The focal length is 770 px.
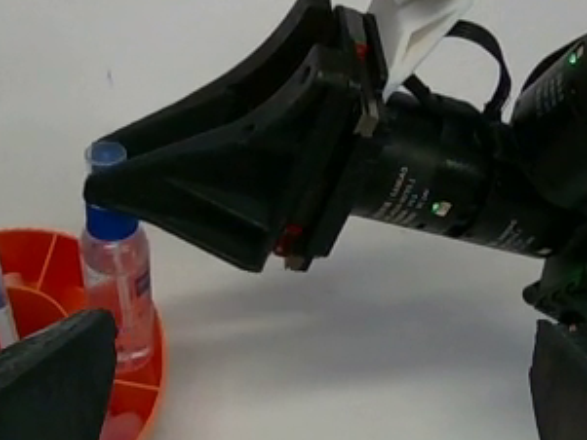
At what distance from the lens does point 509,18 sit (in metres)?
0.698

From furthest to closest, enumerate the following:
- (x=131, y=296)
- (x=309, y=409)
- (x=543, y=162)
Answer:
(x=309, y=409) → (x=131, y=296) → (x=543, y=162)

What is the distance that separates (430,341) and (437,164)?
0.258 m

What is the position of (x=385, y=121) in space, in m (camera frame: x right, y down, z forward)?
(0.034, -0.036, 0.282)

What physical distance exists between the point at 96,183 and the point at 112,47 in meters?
0.313

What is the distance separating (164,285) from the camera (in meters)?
0.521

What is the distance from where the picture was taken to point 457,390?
0.525m

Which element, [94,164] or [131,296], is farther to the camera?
[131,296]

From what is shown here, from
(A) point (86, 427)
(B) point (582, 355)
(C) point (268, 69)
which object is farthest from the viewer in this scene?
(C) point (268, 69)

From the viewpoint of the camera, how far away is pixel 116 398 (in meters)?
0.396

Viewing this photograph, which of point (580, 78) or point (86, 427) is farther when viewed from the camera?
point (580, 78)

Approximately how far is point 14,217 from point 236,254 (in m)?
0.251

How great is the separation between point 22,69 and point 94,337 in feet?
1.587

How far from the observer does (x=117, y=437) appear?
1.285ft

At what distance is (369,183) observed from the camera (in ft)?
1.002

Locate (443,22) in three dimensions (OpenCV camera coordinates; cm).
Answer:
(5.3, -7.0, 26.9)

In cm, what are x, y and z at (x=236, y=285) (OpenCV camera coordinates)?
(-3.8, 4.5, 53.0)

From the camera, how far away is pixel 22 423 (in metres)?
0.111

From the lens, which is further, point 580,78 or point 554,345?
point 580,78

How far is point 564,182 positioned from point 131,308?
0.208 m

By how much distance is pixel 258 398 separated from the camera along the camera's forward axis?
498mm

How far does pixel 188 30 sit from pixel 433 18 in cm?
38.6

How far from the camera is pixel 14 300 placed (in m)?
0.383
